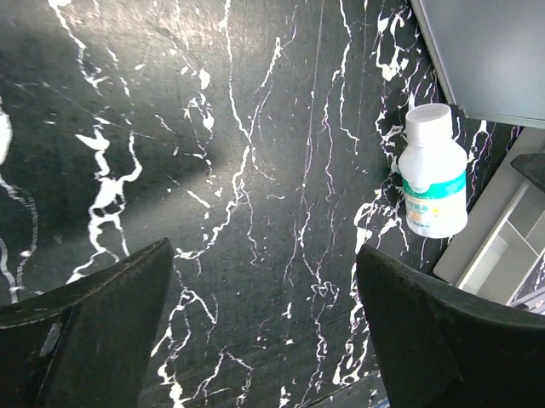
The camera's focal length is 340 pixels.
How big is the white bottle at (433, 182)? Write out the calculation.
Real size ~ 10.3 cm
Endpoints: (433, 104), (433, 237)
Size in pixels = 237 - 104 = 133 px
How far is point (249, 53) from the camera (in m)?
0.18
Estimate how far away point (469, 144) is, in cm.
30.4
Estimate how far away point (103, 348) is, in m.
0.09
